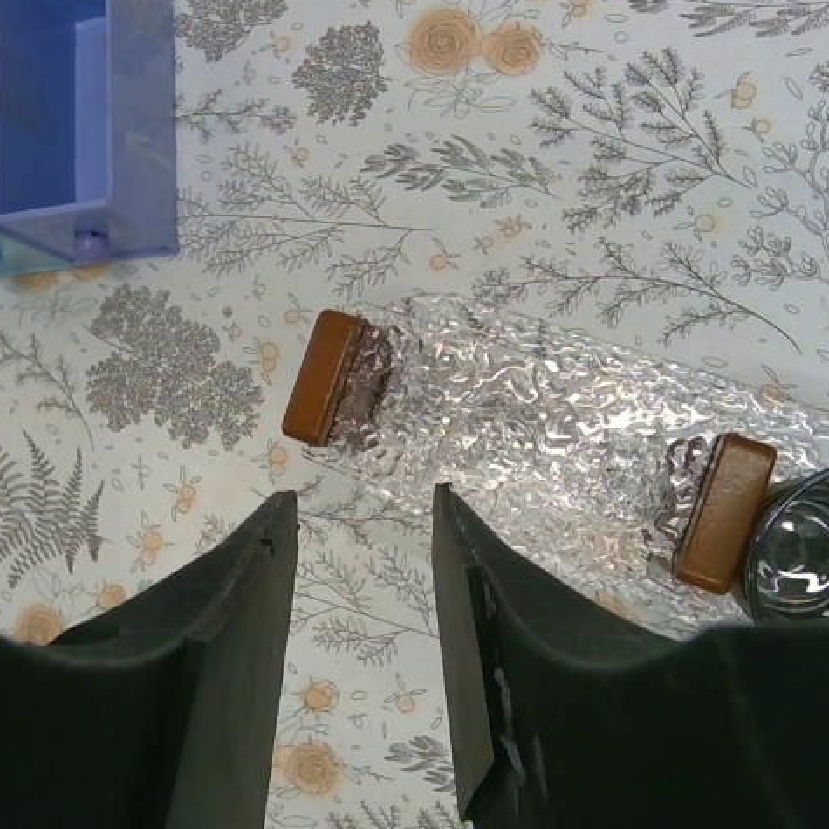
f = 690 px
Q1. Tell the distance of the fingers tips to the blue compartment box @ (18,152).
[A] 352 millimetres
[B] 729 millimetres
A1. [A]

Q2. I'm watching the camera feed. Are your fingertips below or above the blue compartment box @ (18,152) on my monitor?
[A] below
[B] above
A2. [A]

